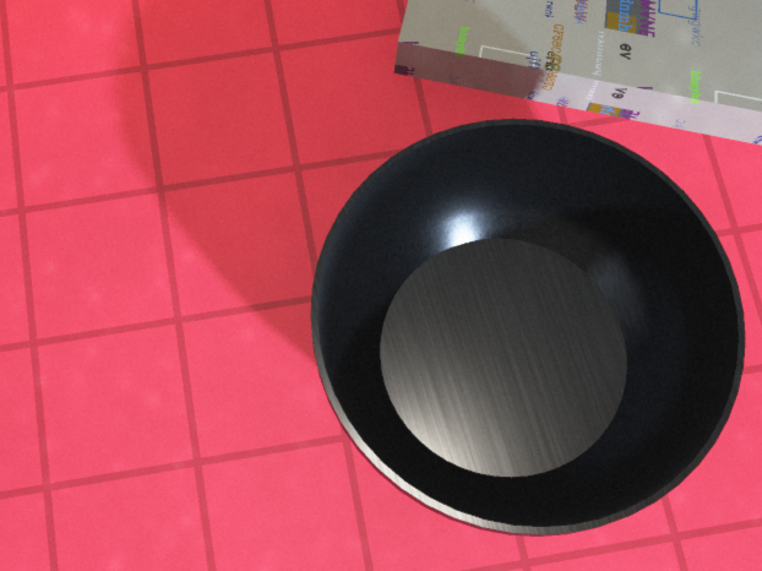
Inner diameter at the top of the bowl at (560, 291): 9 cm
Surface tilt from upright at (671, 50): 72°
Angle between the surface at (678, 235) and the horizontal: 77°
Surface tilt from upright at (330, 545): 90°
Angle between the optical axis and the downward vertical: 19°
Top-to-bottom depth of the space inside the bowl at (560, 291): 3 cm
